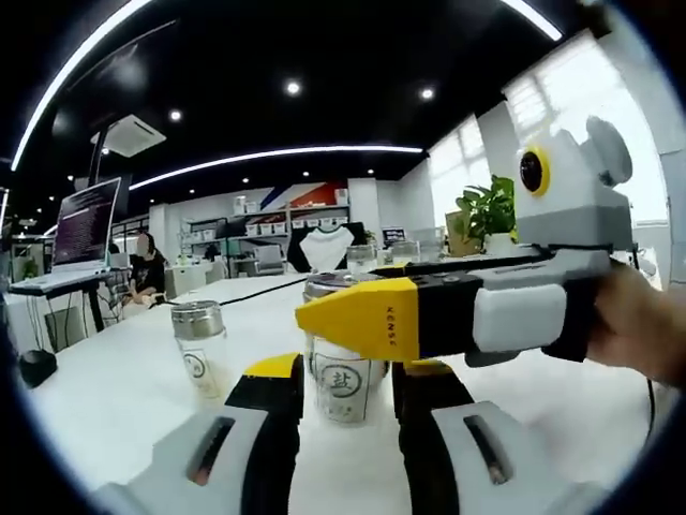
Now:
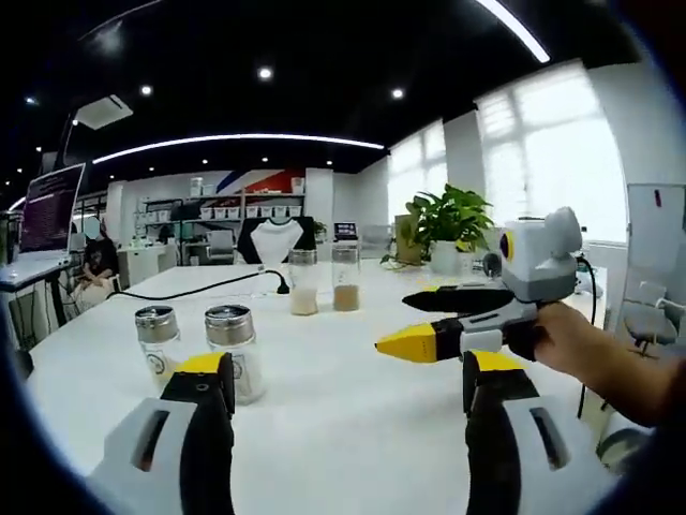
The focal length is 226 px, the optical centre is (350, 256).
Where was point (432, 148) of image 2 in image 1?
[470, 145]
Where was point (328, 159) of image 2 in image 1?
[369, 168]
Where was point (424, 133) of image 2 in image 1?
[460, 131]
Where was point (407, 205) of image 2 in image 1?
[457, 201]
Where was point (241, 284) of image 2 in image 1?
[295, 289]
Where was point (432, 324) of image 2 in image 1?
moved
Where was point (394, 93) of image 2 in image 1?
[424, 94]
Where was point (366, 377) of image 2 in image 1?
hidden
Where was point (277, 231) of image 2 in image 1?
[326, 239]
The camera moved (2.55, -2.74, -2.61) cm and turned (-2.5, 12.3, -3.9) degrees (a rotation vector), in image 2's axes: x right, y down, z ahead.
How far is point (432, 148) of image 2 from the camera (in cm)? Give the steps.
Match in image 1: (470, 145)
Lens distortion: too large to triangulate
Depth ~ 308.5 cm
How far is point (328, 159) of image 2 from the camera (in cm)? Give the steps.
Match in image 1: (369, 168)
Lens distortion: small
Without the rotation = (369, 168) rotated by (2.5, -12.3, 3.9) degrees = (327, 156)
Disparity in y = 156 - 159 = -3 px, too small to triangulate
Depth ~ 528.4 cm
